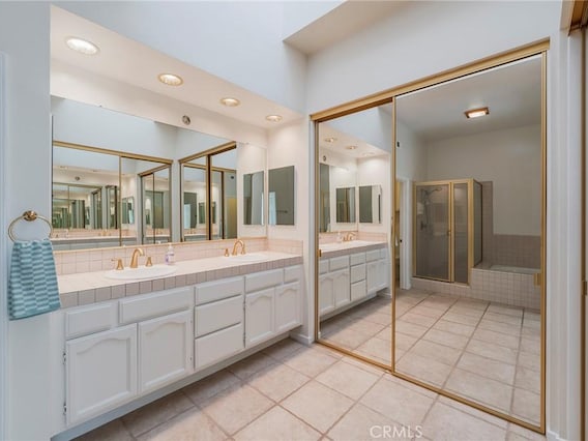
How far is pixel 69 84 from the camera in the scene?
6.07 ft

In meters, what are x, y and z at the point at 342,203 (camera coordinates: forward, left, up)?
(3.58, -0.63, 0.23)

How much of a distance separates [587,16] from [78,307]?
307 centimetres

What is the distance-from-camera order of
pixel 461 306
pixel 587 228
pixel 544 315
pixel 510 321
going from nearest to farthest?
pixel 587 228, pixel 544 315, pixel 510 321, pixel 461 306

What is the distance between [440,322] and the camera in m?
2.74

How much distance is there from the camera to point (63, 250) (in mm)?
1833

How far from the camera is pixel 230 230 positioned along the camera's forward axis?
2993 millimetres

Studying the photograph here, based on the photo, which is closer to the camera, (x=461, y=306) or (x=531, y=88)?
(x=531, y=88)

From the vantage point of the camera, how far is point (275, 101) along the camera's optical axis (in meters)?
2.51

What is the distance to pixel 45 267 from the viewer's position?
126 cm

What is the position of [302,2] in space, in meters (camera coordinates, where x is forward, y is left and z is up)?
(2.37, -0.07, 1.94)

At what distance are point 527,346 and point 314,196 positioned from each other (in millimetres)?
2139

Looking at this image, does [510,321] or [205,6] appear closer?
[205,6]

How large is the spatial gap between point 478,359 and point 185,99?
11.5 ft

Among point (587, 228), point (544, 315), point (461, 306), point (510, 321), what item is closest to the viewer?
point (587, 228)

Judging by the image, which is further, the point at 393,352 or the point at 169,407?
the point at 393,352

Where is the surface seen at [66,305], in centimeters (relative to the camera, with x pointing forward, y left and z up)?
(136, 121, -45)

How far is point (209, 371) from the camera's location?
222 centimetres

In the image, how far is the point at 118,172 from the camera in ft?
7.20

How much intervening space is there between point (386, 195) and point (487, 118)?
114 cm

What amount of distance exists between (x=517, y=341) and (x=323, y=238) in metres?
1.91

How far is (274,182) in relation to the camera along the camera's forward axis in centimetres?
317

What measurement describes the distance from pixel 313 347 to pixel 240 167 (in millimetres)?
2131
